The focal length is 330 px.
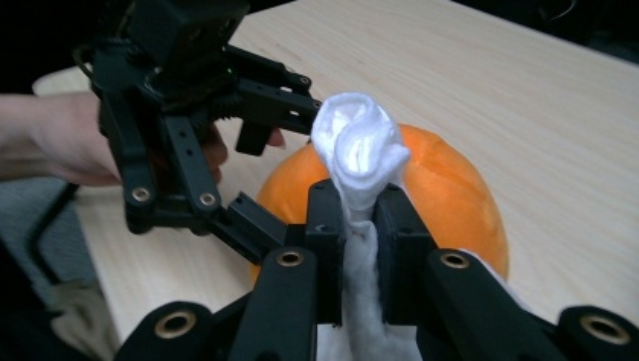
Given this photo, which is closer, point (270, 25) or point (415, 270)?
point (415, 270)

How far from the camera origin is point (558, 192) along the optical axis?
0.900 feet

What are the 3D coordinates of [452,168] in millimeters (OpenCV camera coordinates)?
(46, -4, 115)

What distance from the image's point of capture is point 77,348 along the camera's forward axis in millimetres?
285

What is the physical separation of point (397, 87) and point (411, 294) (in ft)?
1.12

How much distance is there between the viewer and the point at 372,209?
9.2 centimetres

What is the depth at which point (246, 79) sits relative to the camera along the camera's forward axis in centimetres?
17.6

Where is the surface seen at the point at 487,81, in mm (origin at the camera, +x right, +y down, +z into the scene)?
(197, -117, 388)

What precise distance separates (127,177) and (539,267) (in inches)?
10.14

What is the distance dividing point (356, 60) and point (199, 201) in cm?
35.6

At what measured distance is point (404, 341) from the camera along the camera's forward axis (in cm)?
8.0

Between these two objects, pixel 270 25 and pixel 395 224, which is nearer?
pixel 395 224

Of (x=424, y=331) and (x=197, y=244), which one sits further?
(x=197, y=244)

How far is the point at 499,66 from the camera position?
409 millimetres

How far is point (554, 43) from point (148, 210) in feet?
1.76

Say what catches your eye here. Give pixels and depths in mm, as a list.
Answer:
- white cloth (360, 151): 95 mm

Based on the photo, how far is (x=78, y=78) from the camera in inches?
16.37

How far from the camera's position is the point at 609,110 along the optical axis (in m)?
0.35
